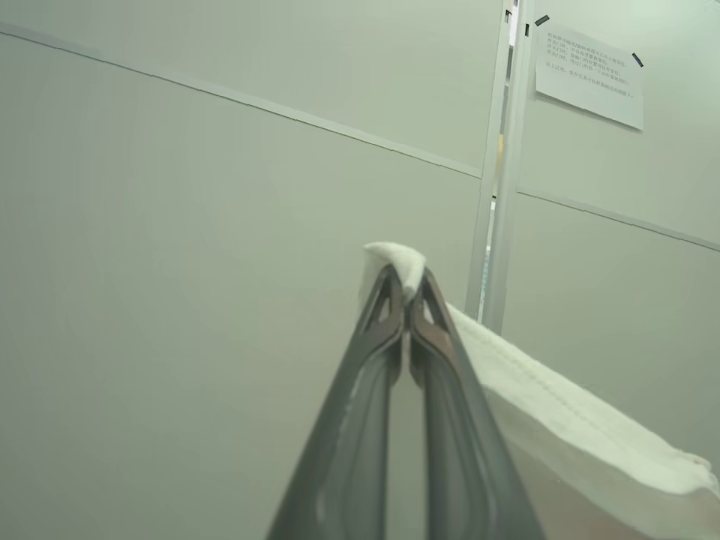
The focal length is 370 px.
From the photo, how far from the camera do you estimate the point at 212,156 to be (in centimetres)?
49.3

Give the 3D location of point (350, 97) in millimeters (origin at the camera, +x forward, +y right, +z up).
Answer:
(532, -14, 253)

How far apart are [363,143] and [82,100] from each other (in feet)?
1.172

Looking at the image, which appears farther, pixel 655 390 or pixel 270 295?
pixel 655 390

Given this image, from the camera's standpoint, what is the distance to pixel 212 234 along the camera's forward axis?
0.487 metres

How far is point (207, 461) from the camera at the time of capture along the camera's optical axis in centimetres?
46.8

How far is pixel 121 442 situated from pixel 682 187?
40.02 inches

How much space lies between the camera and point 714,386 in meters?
0.626

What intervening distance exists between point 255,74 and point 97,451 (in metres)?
0.512

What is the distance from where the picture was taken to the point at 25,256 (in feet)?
1.469

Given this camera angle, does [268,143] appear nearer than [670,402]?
Yes

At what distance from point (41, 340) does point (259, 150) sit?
34.3 centimetres

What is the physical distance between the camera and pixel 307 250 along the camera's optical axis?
1.671 feet

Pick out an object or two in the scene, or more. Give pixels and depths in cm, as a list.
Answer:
- pale panelled wall (136, 263): 46.8 cm

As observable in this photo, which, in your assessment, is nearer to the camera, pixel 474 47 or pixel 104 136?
pixel 104 136

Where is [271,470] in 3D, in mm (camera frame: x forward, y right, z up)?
(481, -113, -256)

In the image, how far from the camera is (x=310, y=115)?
1.702 ft

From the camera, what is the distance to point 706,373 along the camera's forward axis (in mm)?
625
